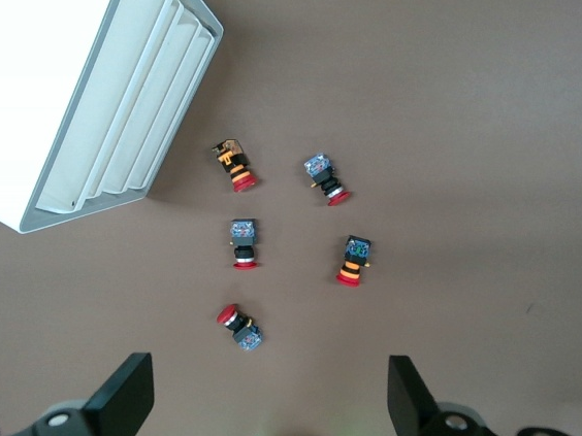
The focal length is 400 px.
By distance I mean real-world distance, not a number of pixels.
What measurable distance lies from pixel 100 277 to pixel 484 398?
2.273 ft

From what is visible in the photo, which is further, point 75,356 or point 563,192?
point 75,356

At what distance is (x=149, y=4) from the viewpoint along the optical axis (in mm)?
379

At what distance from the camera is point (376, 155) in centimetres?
61.9

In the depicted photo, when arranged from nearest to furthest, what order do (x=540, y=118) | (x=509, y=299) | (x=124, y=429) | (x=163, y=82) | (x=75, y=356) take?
(x=124, y=429) < (x=163, y=82) < (x=540, y=118) < (x=509, y=299) < (x=75, y=356)

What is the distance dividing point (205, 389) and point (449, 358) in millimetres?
428

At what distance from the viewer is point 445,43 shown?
1.923ft

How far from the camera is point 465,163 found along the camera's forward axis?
61.3 cm

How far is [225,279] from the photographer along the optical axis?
667 mm

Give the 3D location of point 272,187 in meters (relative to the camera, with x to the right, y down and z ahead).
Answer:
(-0.028, -0.049, 0.636)

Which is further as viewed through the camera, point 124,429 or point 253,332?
point 253,332

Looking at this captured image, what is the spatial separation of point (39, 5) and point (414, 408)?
0.399 metres

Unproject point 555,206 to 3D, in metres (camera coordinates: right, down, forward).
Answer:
(0.414, -0.018, 0.616)

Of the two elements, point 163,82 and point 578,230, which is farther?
point 578,230

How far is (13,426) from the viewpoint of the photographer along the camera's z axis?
73.9cm

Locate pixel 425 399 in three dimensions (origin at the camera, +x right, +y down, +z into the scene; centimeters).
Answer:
(4.0, 5.4, 11.6)

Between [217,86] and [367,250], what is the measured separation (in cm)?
34.3

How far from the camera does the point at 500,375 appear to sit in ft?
2.195

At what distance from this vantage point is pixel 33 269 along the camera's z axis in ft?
2.244

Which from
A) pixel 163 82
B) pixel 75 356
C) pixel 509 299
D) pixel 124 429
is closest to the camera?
pixel 124 429

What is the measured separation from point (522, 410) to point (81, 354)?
78.3 centimetres

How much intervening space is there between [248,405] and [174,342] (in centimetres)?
17.3

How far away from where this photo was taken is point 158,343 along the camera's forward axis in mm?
694
